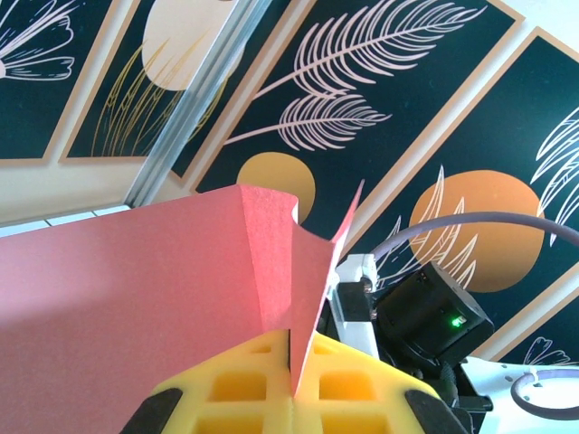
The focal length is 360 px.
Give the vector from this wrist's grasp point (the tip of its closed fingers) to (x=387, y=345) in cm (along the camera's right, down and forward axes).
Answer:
(7.5, 6.3, 18.1)

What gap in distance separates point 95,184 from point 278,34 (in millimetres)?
469

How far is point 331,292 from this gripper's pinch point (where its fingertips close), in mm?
104

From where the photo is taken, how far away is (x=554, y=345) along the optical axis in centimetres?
66.2

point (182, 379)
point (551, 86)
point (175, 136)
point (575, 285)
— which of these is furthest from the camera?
point (175, 136)

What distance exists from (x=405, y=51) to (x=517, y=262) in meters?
0.435

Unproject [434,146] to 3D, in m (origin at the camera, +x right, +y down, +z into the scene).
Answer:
(0.271, -0.135, 0.658)

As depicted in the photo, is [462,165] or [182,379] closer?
[182,379]

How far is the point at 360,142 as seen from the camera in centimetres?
69.6

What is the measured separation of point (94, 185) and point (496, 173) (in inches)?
29.96

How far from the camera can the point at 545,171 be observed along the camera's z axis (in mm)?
615

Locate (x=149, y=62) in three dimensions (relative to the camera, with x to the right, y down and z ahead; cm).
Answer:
(-23.6, -26.7, 60.6)

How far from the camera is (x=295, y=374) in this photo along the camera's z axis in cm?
6.7

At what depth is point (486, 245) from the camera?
0.660 meters

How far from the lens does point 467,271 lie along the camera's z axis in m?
0.679

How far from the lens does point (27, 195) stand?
0.578 m

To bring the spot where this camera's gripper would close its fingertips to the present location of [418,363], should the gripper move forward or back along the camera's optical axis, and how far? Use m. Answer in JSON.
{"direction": "forward", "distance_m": 0.170}

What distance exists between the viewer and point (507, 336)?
2.236ft

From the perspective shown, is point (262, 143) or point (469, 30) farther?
point (262, 143)

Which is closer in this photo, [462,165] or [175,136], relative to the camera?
[462,165]

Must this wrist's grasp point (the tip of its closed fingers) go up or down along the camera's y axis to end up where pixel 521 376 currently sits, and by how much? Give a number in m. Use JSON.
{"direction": "down", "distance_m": 0.105}

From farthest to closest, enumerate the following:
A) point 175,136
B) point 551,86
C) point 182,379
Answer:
1. point 175,136
2. point 551,86
3. point 182,379

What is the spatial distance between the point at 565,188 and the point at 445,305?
52.5 cm

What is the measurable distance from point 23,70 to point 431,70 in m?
0.623

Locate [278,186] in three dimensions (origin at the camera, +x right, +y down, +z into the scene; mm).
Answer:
(-21, -69, 765)

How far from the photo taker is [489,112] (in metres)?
0.620

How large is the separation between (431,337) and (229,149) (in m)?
0.618
